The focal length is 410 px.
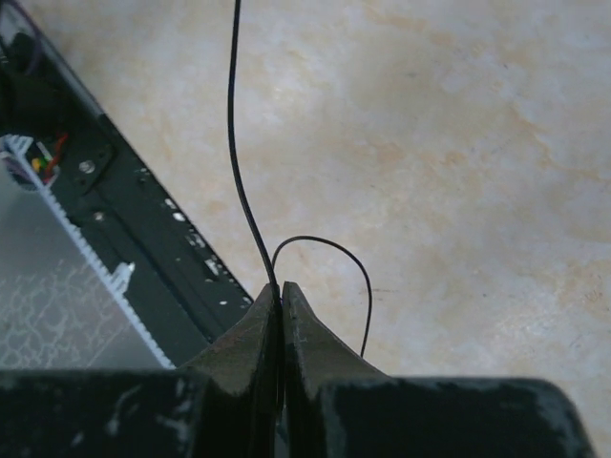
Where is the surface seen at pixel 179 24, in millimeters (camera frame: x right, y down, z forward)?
(-121, -196, 390)

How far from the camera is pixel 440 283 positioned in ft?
1.059

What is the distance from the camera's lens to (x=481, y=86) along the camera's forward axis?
30.2cm

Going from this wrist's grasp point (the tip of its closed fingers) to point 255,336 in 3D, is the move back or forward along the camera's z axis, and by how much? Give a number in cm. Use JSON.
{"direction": "back", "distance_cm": 5.7}

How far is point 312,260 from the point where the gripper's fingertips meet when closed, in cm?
21.1

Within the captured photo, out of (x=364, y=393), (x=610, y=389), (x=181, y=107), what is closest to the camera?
(x=364, y=393)

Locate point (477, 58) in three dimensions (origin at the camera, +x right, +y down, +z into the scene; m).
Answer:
(0.124, -0.123, 0.302)

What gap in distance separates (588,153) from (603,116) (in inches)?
0.97

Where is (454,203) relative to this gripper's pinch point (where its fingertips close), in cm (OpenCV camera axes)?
(12.1, -4.1, 16.6)

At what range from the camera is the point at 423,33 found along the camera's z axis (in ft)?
1.029

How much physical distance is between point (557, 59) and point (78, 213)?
46.2 cm

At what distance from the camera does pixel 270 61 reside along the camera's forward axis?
360 mm

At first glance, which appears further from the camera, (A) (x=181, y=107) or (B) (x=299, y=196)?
(A) (x=181, y=107)

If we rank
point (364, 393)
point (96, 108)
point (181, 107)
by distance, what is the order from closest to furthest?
point (364, 393) → point (181, 107) → point (96, 108)

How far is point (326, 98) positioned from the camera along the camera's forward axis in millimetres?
344

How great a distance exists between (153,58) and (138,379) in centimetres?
43.6

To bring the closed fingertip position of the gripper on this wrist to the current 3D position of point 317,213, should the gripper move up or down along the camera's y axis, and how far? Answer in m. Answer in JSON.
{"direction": "up", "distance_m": 0.035}

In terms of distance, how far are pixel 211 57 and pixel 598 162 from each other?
32.2cm

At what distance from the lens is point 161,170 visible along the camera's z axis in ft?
1.345

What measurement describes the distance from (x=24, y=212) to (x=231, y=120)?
30.1 cm

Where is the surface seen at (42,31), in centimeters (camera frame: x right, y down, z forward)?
(-29.8, -22.4, 45.5)

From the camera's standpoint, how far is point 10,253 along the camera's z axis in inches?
19.42

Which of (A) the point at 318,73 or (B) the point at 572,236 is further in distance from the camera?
(A) the point at 318,73

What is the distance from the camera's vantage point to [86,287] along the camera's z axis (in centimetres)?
45.1

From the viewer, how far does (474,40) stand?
302 mm

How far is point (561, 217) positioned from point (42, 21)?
55.1 centimetres

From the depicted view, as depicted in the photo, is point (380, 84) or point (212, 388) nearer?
point (212, 388)
